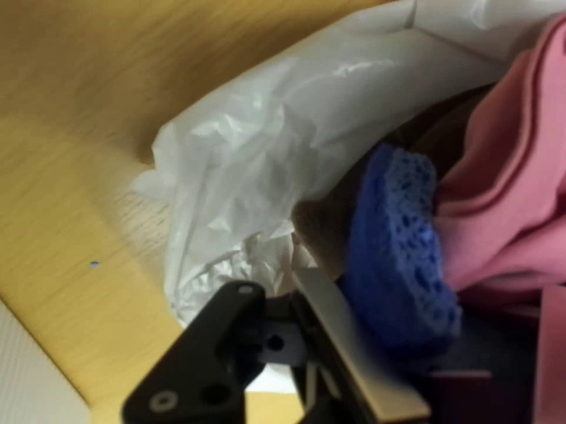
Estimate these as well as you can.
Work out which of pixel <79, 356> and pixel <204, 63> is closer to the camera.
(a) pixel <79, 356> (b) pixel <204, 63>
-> b
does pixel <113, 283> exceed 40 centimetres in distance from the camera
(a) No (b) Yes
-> a
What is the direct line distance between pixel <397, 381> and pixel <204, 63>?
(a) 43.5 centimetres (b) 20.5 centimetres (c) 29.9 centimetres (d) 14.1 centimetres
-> d
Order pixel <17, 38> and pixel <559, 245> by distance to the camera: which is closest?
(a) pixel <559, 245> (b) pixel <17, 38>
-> a
